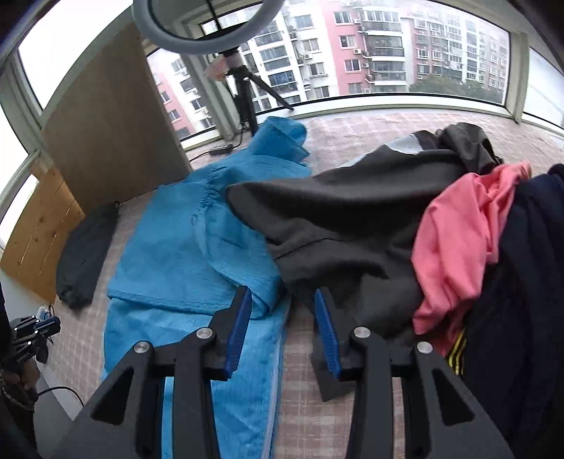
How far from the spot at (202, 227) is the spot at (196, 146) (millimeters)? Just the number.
358

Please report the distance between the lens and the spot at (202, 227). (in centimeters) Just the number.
26.3

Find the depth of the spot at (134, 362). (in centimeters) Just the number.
5.0

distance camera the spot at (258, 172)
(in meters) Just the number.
0.265

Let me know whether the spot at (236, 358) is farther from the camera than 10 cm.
No

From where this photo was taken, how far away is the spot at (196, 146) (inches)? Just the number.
20.2

